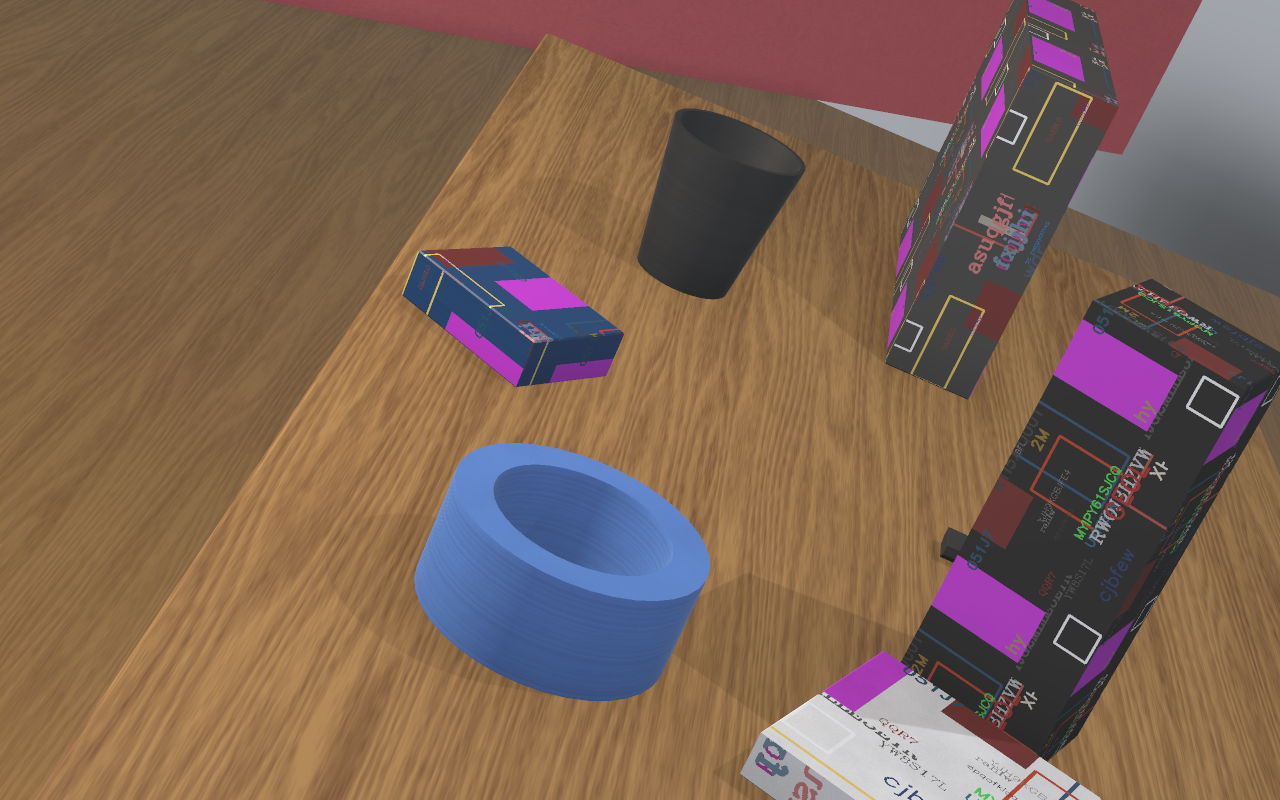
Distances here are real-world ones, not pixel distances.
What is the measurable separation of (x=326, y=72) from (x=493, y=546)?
3.554 meters

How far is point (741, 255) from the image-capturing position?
1.226 metres

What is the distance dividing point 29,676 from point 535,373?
1346mm

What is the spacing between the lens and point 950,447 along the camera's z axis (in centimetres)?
118.0

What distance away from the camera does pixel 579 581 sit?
0.787 m

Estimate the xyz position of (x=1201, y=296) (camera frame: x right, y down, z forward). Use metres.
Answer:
(1.407, -0.259, 5.295)

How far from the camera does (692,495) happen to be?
3.283ft

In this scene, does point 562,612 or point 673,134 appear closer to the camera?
point 562,612

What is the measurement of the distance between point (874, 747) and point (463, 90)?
3756 millimetres

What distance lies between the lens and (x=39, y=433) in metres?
2.630

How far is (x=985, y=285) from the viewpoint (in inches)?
48.38

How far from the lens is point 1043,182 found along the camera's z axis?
1201 millimetres

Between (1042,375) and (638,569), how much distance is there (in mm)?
555

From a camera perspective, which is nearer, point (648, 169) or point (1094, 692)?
point (1094, 692)

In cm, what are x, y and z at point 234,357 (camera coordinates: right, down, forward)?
(-57.7, -6.0, 300.7)

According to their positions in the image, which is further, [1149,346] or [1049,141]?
[1049,141]

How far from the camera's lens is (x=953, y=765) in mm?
829
